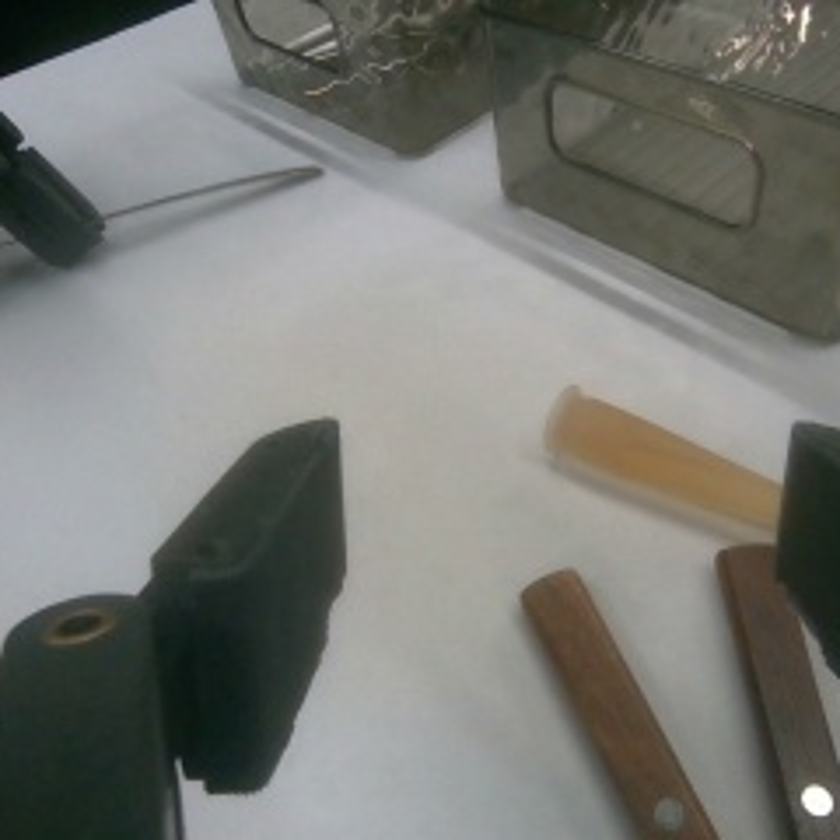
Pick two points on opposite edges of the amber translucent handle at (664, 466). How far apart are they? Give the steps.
Real size ≈ 1.8 cm
Endpoints: (652, 495), (677, 437)
Size in the image = sqrt((677 - 652)^2 + (495 - 437)^2) = 63 px
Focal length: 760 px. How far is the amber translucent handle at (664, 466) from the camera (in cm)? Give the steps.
Distance = focal length * real size / size in the image = 760 * 1.8 / 63 = 21.7 cm
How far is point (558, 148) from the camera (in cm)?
27.6
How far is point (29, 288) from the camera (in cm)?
31.0
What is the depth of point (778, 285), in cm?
24.2
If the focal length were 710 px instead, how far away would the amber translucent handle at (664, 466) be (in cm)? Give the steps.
Distance = focal length * real size / size in the image = 710 * 1.8 / 63 = 20.3 cm
